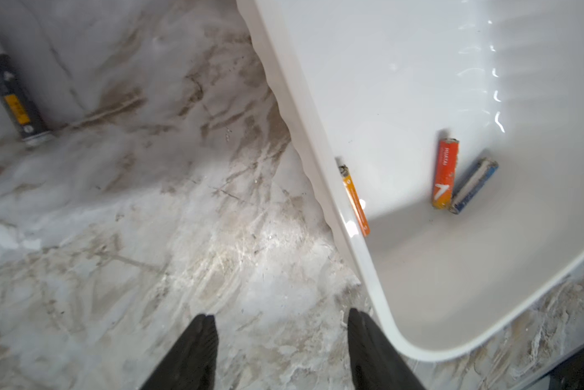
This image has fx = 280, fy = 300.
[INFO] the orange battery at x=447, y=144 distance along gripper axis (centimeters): 10.1
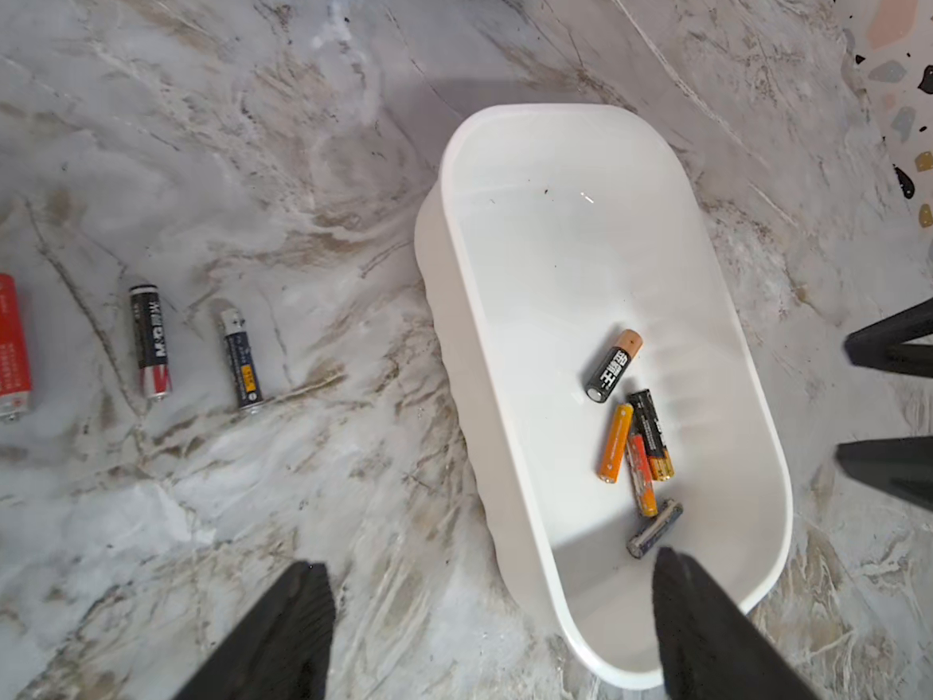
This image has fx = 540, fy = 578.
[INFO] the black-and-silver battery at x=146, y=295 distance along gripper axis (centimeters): 12.4
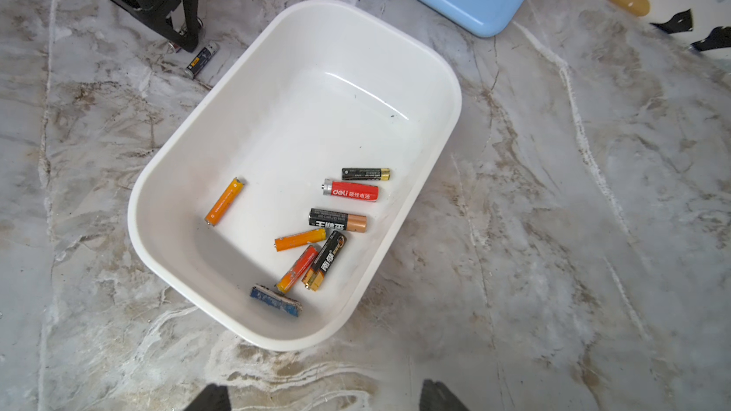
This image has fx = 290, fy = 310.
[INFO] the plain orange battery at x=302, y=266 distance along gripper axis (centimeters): 14.0
